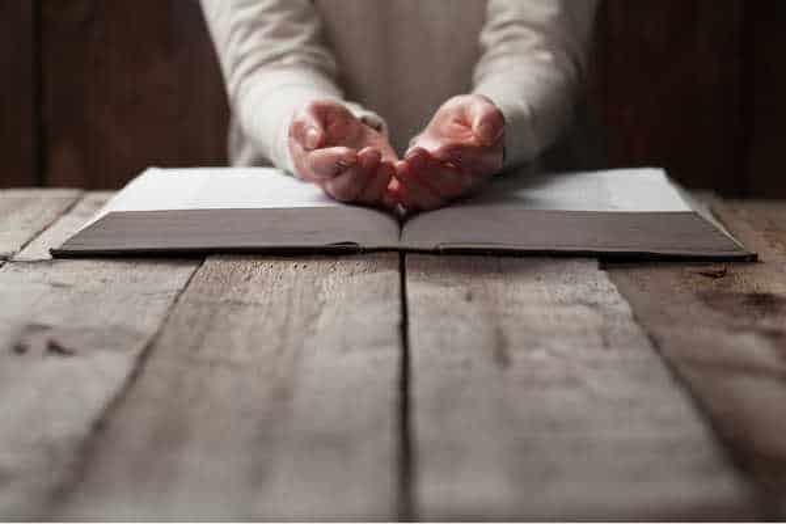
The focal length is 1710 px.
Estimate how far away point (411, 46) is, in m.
1.445
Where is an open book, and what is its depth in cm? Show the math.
Location: (456, 225)
Opposite edges: (53, 252), (749, 257)
Size in pixels = √((749 − 53)² + (257 − 252)²) = 696 px
Actual size ≈ 42.5 cm
Depth = focal length × actual size ÷ size in pixels = 1710 × 42.5 ÷ 696 = 104.4 cm
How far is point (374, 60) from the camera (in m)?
1.443
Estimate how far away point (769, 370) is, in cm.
80.5
